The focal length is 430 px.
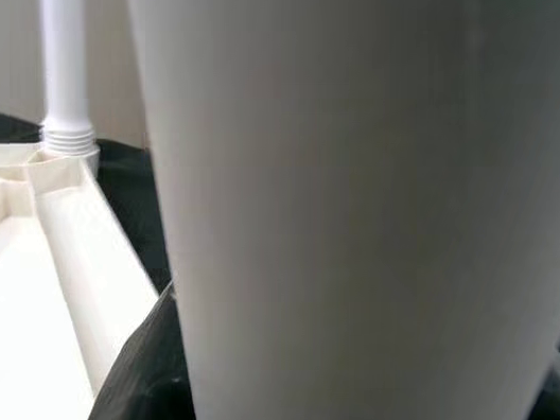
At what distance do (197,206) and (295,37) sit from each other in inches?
0.95

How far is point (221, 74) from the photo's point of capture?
47 mm

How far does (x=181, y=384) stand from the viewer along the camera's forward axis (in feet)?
0.20

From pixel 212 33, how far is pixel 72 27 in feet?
1.25

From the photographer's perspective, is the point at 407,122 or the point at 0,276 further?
the point at 0,276

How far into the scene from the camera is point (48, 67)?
0.36 meters

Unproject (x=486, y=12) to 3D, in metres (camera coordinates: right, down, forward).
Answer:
(0.020, -0.019, 0.041)

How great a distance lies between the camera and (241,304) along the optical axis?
56 millimetres

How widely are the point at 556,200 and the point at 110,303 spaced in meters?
0.26

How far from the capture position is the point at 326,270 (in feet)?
0.17

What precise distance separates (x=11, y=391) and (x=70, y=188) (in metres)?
0.21

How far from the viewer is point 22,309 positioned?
0.26m

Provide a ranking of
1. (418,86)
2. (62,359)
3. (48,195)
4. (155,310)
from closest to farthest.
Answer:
(418,86) → (155,310) → (62,359) → (48,195)

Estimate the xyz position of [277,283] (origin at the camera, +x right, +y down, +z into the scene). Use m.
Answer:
(0.000, 0.009, 0.053)

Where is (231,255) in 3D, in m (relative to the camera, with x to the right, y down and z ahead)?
(-0.006, 0.006, 0.054)

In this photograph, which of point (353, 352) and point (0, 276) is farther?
point (0, 276)

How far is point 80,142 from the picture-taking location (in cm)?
38.7

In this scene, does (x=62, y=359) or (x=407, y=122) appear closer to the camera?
(x=407, y=122)

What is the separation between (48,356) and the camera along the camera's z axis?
23.0 cm

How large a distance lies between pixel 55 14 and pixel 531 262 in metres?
0.40

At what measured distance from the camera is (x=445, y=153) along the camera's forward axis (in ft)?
0.15

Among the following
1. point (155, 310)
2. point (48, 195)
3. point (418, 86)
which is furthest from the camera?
point (48, 195)

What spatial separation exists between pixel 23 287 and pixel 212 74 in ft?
0.94
